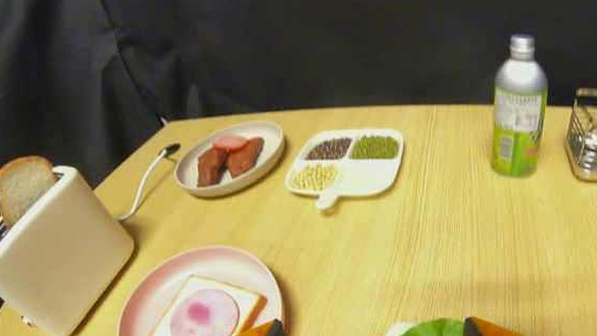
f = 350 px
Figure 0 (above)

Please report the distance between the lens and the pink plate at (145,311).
About 348 mm from the camera.

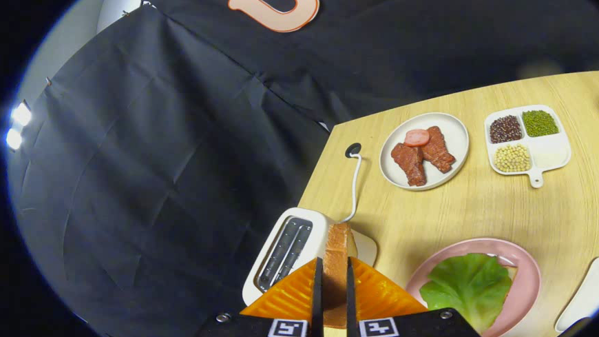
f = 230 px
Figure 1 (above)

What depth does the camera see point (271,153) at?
The depth is 1051 mm.

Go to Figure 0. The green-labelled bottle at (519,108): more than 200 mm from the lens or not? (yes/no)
yes

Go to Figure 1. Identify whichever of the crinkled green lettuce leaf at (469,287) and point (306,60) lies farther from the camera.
It would be point (306,60).

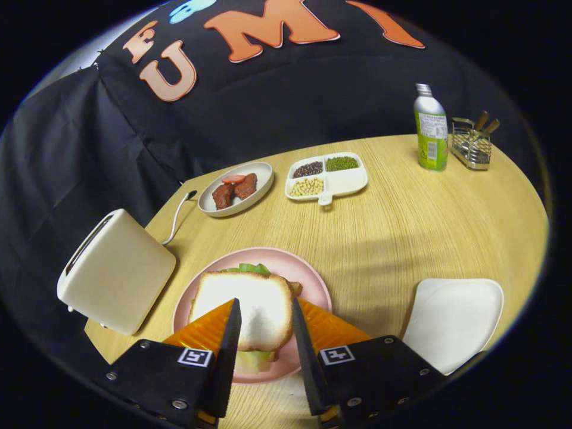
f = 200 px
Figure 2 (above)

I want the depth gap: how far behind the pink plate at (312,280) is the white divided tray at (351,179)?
The white divided tray at (351,179) is farther by 132 mm.

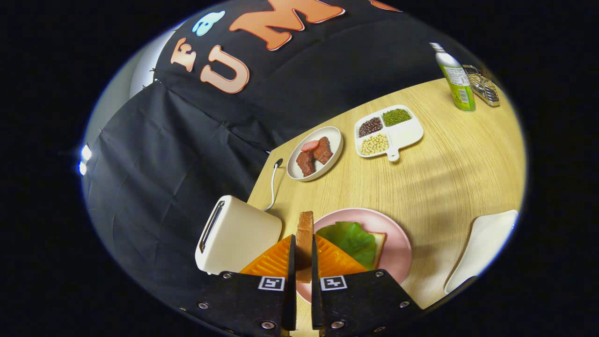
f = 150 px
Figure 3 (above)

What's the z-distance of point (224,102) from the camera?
Roughly 755 mm from the viewpoint.

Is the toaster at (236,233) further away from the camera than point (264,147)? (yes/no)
no

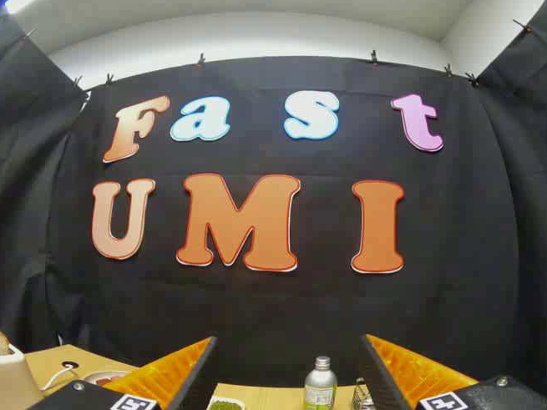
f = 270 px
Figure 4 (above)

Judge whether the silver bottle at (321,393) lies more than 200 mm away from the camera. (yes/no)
yes

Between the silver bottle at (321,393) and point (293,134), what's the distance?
roughly 879 mm

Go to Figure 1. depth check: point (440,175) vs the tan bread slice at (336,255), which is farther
My answer is point (440,175).

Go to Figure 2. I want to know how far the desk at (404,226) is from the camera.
Roughly 237 mm from the viewpoint.

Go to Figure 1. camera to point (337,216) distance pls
535 mm.

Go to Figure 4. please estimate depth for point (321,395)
The camera is 372 mm from point (321,395).

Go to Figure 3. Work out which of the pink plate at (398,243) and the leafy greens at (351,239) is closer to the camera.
Pretty sure it's the pink plate.

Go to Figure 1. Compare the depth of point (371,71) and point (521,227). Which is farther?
Point (371,71), I'd say.

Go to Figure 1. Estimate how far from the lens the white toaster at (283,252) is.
About 324 mm.

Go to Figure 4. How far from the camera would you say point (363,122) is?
949 mm from the camera.

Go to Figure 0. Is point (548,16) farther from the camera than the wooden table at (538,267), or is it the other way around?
Farther: point (548,16)

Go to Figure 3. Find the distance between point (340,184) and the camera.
Depth: 328 mm.

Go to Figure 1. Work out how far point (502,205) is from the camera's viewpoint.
Roughly 237 mm from the viewpoint.

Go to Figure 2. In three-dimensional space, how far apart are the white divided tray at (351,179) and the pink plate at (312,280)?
It comes to 223 mm.

